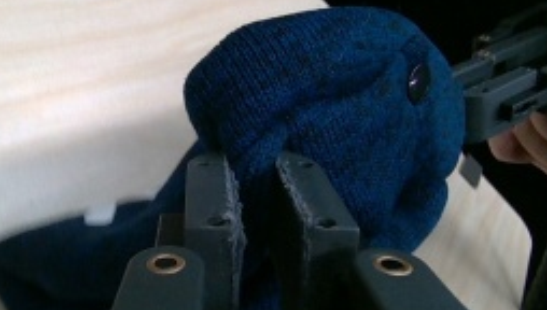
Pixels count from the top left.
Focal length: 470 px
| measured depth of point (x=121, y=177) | 0.215 metres |
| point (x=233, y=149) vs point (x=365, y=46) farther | point (x=365, y=46) |
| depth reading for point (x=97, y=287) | 0.125 metres |
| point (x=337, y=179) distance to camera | 0.122 metres |
